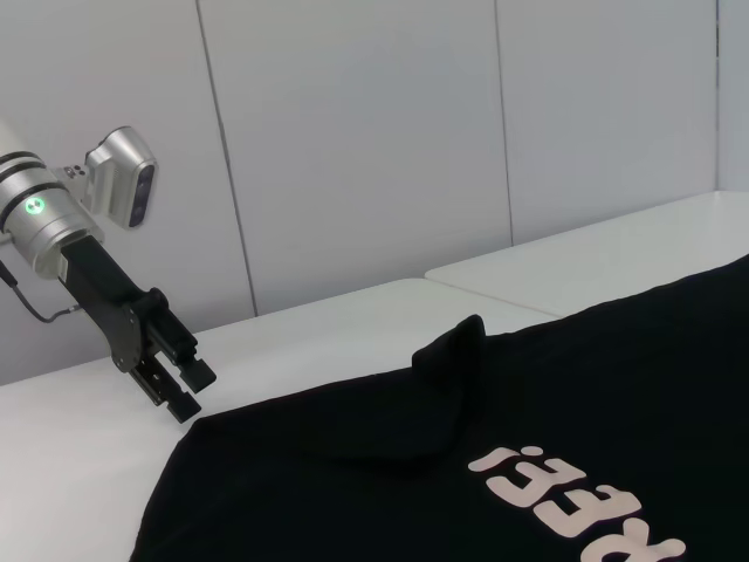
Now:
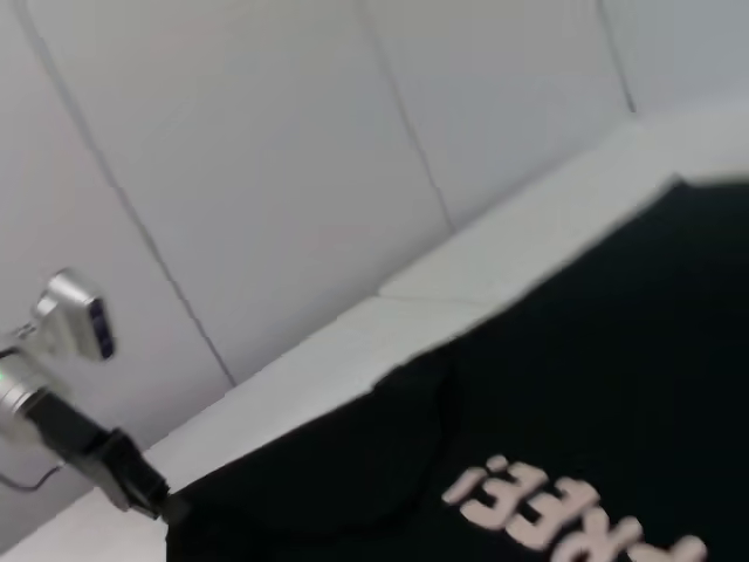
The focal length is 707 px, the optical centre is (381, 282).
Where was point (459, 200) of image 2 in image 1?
[529, 217]
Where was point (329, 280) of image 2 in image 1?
[381, 249]
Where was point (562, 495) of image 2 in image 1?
[603, 498]
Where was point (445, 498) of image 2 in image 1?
[471, 467]
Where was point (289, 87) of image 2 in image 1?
[408, 48]
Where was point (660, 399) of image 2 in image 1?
[724, 441]
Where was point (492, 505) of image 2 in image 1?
[522, 486]
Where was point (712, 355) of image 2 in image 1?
out of view
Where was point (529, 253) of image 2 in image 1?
[594, 282]
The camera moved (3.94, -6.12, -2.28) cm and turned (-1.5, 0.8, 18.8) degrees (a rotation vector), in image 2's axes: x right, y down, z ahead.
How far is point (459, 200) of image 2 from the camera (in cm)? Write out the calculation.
In image 1: (529, 217)
Lens distortion: small
With the camera's turn undone = (529, 217) rotated by (1.5, -0.8, -18.8) degrees = (488, 156)
Parallax in y = 156 - 200 = -44 px
Pixels from centre = 156 - 282 = -126 px
Depth = (focal length × move down - pixels from centre × move ahead) / parallax = (707 × (-6.12) - (-126) × (-2.28)) / (-44) = (-4326.84 - 287.28) / (-44) = -4614.12 / (-44) = 104.9 cm
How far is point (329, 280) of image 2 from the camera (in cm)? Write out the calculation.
In image 1: (381, 249)
Lens distortion: small
With the camera's turn undone = (381, 249) rotated by (1.5, -0.8, -18.8) degrees = (358, 234)
Parallax in y = 234 - 280 = -46 px
Pixels from centre = 234 - 282 = -48 px
Depth = (focal length × move down - pixels from centre × move ahead) / parallax = (707 × (-6.12) - (-48) × (-2.28)) / (-46) = (-4326.84 - 109.44) / (-46) = -4436.28 / (-46) = 96.4 cm
